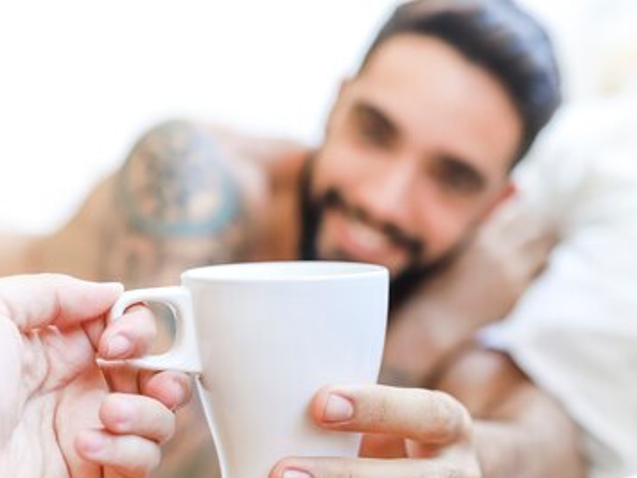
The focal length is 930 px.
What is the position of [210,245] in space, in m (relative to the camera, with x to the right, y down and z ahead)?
(-0.06, 0.00, 0.53)

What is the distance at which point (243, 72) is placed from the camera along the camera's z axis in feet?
2.20

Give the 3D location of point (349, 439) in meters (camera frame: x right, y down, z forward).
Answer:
(0.01, 0.07, 0.34)

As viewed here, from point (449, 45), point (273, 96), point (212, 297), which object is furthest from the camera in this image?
point (273, 96)

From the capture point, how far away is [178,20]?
0.68 meters

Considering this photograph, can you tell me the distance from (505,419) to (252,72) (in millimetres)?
307

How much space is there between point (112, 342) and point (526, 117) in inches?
13.9

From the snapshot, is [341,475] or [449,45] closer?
[341,475]

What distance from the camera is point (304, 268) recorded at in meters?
0.36

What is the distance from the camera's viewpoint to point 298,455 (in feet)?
1.07

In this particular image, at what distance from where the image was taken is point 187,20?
68cm

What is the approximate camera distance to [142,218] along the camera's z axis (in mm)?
548

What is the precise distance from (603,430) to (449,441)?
0.66 feet

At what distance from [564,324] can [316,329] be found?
1.02ft

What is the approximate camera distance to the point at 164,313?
0.45 meters

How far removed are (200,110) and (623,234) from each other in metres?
0.31

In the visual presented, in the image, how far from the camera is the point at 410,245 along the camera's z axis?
55 centimetres

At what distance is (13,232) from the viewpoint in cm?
63

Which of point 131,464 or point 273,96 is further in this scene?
point 273,96

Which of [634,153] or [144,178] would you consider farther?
[634,153]

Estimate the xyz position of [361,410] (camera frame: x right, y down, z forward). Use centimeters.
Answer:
(2, 6, 33)

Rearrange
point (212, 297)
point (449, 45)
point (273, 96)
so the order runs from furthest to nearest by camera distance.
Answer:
point (273, 96) > point (449, 45) > point (212, 297)

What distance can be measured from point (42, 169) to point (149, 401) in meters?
0.43
